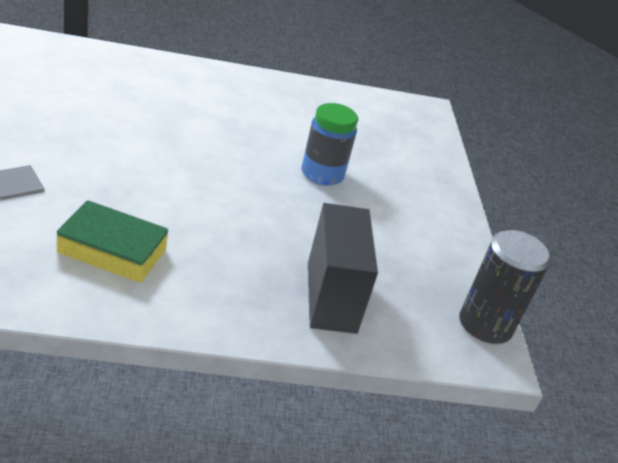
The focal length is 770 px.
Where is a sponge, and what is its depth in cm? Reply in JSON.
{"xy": [112, 240], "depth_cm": 84.7}
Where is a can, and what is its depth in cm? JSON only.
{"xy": [504, 286], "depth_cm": 82.7}
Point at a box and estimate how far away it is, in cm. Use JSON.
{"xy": [341, 268], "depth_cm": 79.2}
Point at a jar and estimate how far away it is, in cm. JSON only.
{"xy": [329, 144], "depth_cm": 101.7}
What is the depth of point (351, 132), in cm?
102.2
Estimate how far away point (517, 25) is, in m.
4.048
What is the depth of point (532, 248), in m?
0.833
